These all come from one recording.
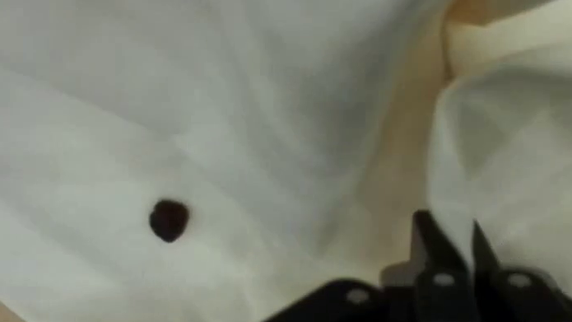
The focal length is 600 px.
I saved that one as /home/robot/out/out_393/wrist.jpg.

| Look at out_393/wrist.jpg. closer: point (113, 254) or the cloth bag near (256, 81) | the cloth bag near (256, 81) |
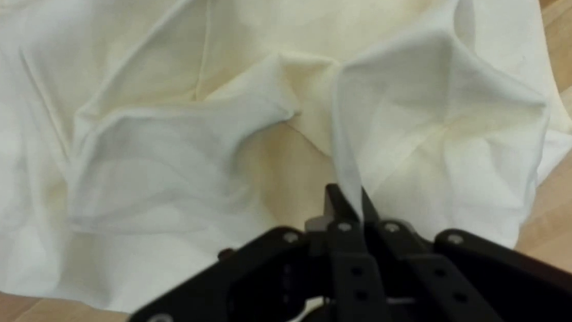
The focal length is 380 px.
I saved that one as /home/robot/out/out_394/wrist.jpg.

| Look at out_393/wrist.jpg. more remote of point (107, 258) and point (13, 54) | point (107, 258) |
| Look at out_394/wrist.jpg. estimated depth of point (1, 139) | 203 millimetres |
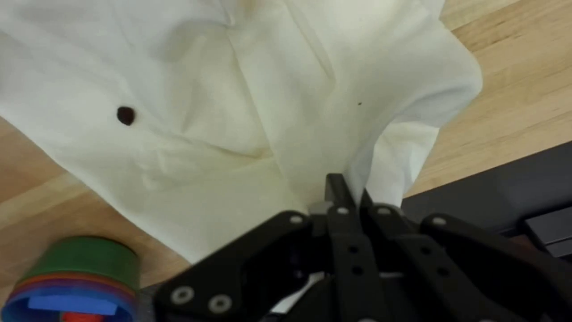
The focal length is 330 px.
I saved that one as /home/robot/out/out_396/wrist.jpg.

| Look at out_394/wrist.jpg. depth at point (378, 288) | 90 millimetres |
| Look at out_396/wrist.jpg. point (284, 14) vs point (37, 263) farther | point (37, 263) |
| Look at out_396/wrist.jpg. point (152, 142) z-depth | 244 millimetres |
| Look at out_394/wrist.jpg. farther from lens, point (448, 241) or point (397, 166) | point (397, 166) |
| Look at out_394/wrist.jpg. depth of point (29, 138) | 202 millimetres |
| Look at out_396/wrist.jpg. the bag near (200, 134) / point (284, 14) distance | 99 millimetres |
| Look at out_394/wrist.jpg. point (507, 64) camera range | 191 millimetres |
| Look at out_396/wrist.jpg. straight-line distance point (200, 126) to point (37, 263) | 254 millimetres |
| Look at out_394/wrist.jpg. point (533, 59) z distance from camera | 192 millimetres |
